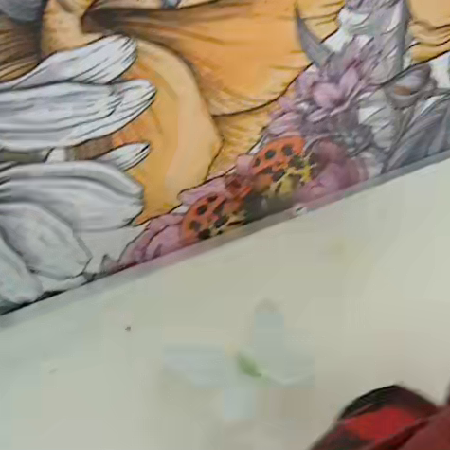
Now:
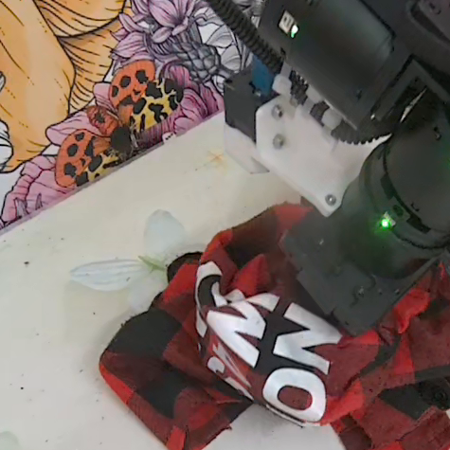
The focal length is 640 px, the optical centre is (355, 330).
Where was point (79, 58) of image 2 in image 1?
[228, 133]
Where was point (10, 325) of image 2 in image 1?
[97, 398]
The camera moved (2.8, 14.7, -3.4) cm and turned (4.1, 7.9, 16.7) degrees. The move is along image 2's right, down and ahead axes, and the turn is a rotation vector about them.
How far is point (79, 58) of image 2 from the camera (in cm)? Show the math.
Match in image 1: (228, 133)
Lens distortion: small, but non-square pixels can throw off triangulation
Estimated depth ≈ 54.2 cm
